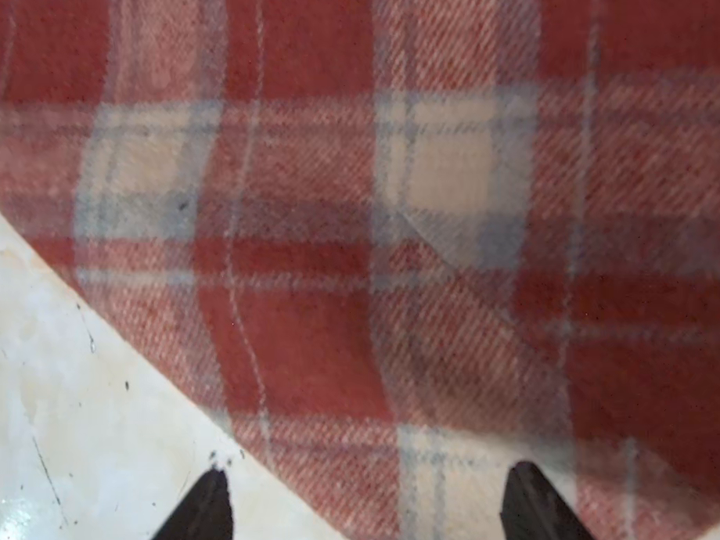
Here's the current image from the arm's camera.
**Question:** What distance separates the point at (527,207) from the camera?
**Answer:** 0.138 meters.

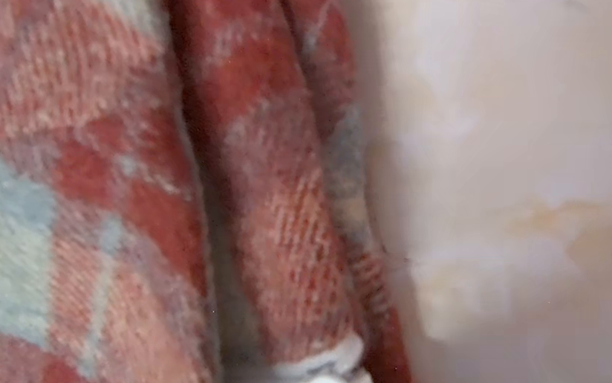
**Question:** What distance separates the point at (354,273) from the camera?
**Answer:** 0.090 meters.

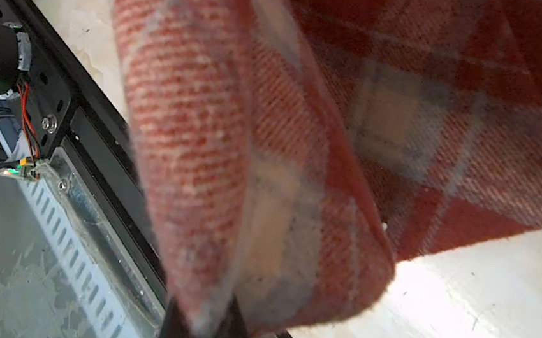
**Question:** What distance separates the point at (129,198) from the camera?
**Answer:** 0.324 meters.

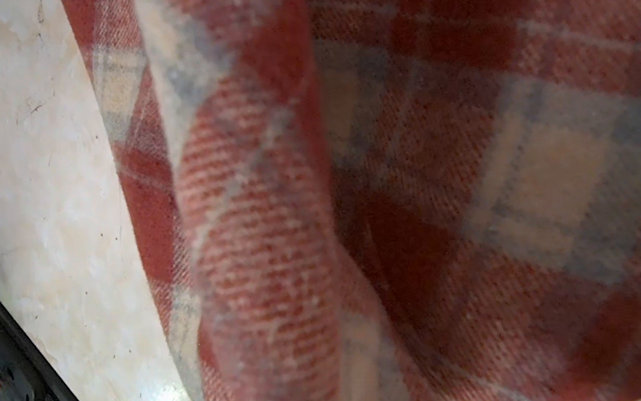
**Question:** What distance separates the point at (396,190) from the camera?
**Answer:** 0.140 meters.

